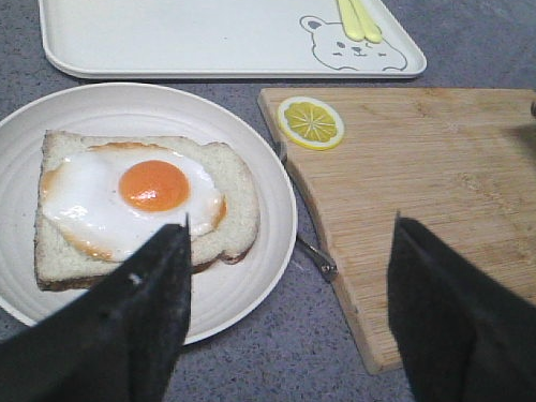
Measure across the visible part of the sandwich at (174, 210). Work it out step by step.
Physical size ≈ 13.2 cm
Edges: (36, 210), (258, 210)
Size in pixels = 258 - 36 = 222 px
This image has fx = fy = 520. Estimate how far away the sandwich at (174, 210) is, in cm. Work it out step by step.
Distance = focal length * physical size / size in pixels = 520 * 13.2 / 222 = 30.9 cm
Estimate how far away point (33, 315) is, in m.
0.259
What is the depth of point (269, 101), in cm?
43.7
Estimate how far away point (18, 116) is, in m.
0.336
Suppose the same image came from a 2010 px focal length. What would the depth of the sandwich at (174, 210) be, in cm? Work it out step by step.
Distance = focal length * physical size / size in pixels = 2010 * 13.2 / 222 = 119.5 cm
